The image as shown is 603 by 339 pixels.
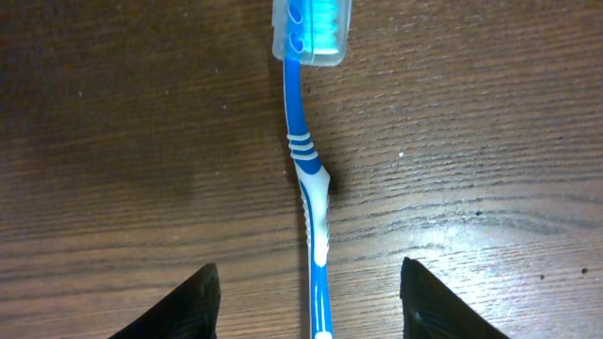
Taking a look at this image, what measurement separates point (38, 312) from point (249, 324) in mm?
95

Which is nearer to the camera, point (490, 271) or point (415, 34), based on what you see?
point (415, 34)

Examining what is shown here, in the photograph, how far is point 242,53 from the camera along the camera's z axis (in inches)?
4.29

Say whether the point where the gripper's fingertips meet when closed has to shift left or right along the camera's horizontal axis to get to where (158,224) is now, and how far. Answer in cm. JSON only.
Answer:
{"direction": "left", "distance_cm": 5.8}

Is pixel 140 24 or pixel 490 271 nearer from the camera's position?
pixel 140 24

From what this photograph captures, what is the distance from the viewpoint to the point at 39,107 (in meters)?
0.114

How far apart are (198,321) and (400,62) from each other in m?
0.105

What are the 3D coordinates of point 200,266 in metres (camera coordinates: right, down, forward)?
(-0.042, 0.042, 0.130)

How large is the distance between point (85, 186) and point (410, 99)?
0.431ft

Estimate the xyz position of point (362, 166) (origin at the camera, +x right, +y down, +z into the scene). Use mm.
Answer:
(25, -1, 120)

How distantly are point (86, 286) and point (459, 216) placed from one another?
16.3 cm

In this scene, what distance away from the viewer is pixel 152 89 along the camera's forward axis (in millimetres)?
112

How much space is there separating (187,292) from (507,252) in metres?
0.128

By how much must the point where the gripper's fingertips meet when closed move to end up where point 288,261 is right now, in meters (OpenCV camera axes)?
(-0.004, 0.004, 0.035)

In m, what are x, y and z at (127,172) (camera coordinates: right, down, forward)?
(-0.067, 0.002, 0.120)

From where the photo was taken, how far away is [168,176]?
12.0cm

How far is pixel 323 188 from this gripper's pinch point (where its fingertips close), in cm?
3.5

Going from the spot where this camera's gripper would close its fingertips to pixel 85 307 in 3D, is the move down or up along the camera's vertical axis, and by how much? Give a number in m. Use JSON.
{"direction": "down", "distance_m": 0.027}

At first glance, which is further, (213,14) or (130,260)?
(130,260)

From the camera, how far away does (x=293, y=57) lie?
0.096 m

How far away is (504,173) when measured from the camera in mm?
120

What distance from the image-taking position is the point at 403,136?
0.383 feet

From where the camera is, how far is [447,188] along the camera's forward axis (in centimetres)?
12.2

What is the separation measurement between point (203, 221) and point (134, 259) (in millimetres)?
36

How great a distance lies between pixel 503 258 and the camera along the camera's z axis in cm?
13.0
